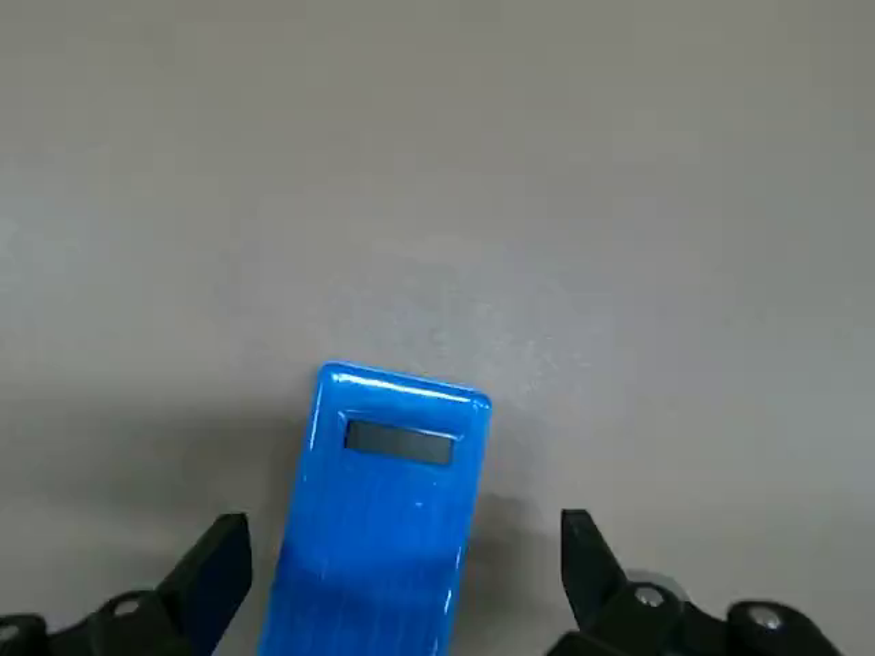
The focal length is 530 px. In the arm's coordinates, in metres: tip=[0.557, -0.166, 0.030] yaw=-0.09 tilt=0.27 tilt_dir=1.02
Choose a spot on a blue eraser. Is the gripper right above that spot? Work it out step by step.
Blue eraser: at (390, 506)
Spot straight below the gripper: (410, 515)
Error right in the image ≈ -0.006 m
Error up in the image ≈ 0.004 m
Image right, in the arm's axes = (cos(yaw), sin(yaw)) = (cos(-0.09), sin(-0.09)) = (0.996, -0.090)
Image up, in the arm's axes = (-sin(yaw), cos(yaw)) = (0.090, 0.996)
Move = error right * image right + error up * image up = -0.006 * (0.996, -0.090) + 0.004 * (0.090, 0.996) = (-0.006, 0.005) m
Goal = tip + move = (0.557, -0.166) + (-0.006, 0.005) = (0.551, -0.161) m
Distance to move = sqrt((-0.006)^2 + 0.005^2) = 0.008 m
Lined up (within 0.02 m)? 0.008 < 0.02, so yes
